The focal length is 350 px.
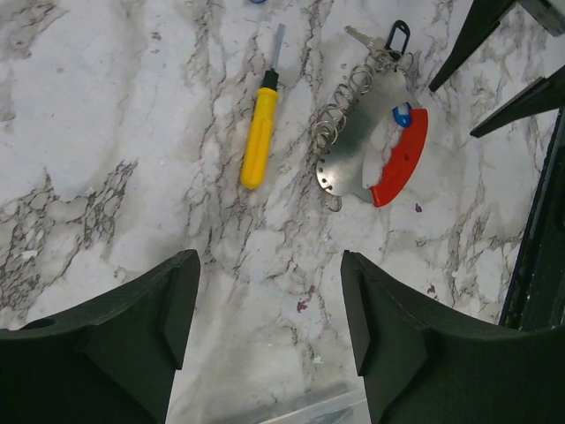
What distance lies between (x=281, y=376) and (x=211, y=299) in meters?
0.083

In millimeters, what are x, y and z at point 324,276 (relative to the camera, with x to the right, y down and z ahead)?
(33, 51, 294)

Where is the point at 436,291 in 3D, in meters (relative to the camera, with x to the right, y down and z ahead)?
(0.146, 0.072, 0.333)

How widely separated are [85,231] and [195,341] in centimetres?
11.0

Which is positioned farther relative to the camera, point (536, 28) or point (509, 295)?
point (536, 28)

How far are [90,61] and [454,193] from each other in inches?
13.64

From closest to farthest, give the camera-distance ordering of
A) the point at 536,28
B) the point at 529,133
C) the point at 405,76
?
1. the point at 405,76
2. the point at 529,133
3. the point at 536,28

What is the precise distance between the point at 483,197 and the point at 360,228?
160mm

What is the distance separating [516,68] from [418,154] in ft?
0.679

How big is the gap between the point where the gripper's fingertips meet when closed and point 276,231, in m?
0.135

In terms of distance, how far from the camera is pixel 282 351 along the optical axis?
27.4cm

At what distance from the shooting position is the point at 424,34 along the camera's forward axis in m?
0.369

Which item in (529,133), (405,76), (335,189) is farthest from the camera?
(529,133)

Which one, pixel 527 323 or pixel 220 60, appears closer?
pixel 220 60

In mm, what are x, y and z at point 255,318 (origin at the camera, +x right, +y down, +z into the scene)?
(-23, 80, 270)

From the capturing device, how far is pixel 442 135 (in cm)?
36.0

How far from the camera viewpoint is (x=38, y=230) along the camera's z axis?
0.227 metres

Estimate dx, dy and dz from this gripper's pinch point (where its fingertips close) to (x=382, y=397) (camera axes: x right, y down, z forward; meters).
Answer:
(0.033, 0.029, -0.058)

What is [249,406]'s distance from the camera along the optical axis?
0.852 feet

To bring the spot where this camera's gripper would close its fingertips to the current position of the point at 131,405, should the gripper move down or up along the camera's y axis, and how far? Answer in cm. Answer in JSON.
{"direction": "down", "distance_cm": 2.8}

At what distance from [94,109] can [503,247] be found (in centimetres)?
41.0

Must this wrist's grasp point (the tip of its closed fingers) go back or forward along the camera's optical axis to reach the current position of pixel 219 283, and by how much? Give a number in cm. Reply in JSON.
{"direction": "forward", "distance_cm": 11.4}

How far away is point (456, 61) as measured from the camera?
0.832 feet

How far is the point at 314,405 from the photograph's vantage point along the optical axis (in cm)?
27.1

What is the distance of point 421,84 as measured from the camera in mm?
359

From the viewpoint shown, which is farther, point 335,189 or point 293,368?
point 335,189

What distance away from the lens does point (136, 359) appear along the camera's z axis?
88 millimetres
